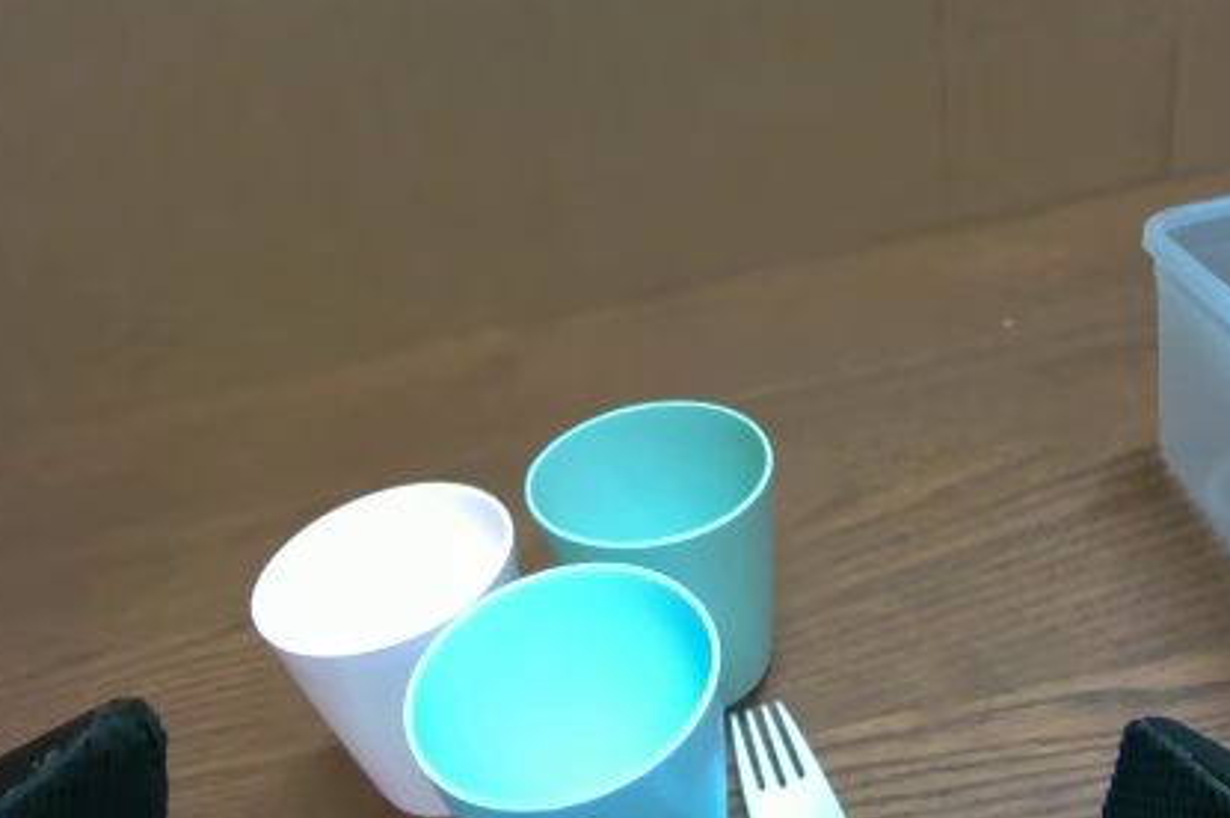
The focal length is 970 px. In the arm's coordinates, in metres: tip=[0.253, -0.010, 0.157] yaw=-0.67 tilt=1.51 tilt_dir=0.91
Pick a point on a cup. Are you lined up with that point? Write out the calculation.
Cup: pixel (377, 573)
Where the gripper would land if lowered straight down: below the image
Gap right in the image ≈ -0.103 m
Gap up in the image ≈ 0.170 m
Image right, in the arm's axes = (cos(yaw), sin(yaw)) = (cos(-0.67), sin(-0.67)) = (0.784, -0.621)
Image up, in the arm's axes = (-sin(yaw), cos(yaw)) = (0.621, 0.784)
Move = gap right × image right + gap up × image up = -0.103 × (0.784, -0.621) + 0.170 × (0.621, 0.784) = (0.025, 0.197) m
New position = tip + move = (0.253, -0.010) + (0.025, 0.197) = (0.278, 0.187) m
Distance to move = √(0.025² + 0.197²) = 0.199 m
Lined up (within 0.02 m)? 0.199 ≥ 0.02, so no
